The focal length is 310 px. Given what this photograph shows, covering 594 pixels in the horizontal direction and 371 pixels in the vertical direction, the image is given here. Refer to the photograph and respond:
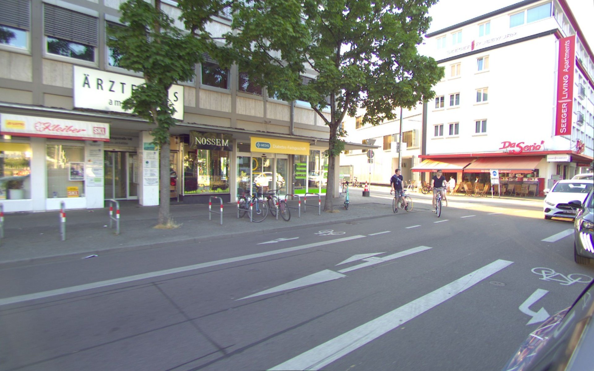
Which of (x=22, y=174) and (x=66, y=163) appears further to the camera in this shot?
(x=66, y=163)

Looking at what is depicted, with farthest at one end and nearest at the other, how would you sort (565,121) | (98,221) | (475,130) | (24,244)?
(475,130) → (565,121) → (98,221) → (24,244)

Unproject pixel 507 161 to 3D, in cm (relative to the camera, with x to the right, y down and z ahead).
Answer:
(1778, -162, 2542)

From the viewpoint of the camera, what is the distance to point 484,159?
27192 mm

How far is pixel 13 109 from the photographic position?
843 cm

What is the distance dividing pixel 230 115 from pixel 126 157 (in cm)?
508

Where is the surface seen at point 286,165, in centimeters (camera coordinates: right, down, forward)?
(-39, -90, 1709)

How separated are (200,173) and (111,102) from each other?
5.40 meters

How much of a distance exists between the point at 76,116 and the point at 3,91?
8.39ft

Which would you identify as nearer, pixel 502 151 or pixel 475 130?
pixel 502 151

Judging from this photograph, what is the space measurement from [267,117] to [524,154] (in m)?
23.2

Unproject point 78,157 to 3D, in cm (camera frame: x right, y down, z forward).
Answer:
(-788, -86, 1127)

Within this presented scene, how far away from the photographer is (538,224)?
985 cm

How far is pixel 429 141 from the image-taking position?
3241 centimetres

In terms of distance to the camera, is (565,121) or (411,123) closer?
(565,121)

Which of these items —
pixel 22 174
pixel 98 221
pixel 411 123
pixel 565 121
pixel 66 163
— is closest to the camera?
pixel 98 221

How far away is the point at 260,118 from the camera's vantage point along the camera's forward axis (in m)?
15.6

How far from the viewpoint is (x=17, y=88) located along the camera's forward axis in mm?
9839

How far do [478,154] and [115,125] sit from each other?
29352 millimetres

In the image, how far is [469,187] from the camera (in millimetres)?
25932

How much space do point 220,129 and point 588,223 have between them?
11.0m

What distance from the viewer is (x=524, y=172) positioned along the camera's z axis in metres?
25.8

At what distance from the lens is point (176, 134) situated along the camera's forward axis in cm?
1345
